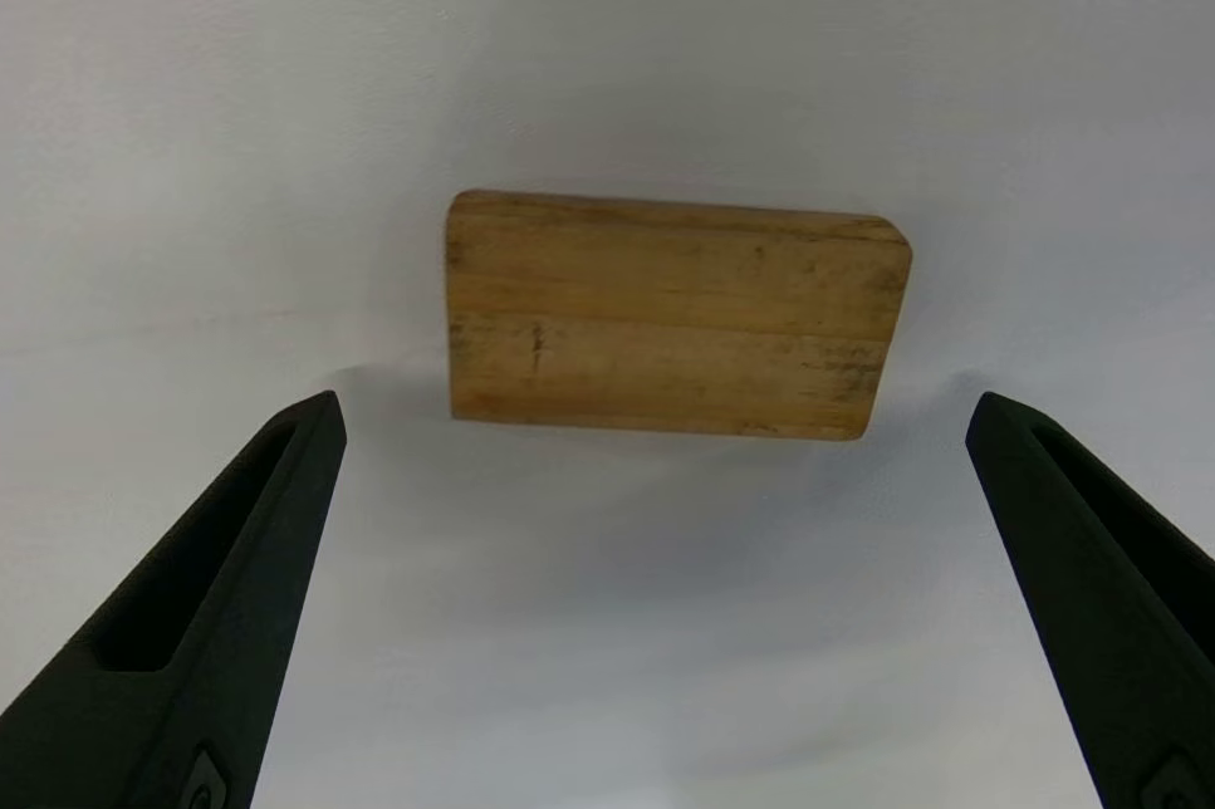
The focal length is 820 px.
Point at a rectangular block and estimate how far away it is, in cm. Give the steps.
Position in the image: (671, 313)
Edges: (445, 303), (893, 332)
Size in pixels = sqrt((893 - 445)**2 + (332 - 303)**2) = 449 px
True size ~ 6.2 cm
Distance from the camera = focal length * true size / size in pixels = 820 * 6.2 / 449 = 11.3 cm
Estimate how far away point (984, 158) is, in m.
0.122
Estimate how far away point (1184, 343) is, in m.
0.137
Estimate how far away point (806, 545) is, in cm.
15.9
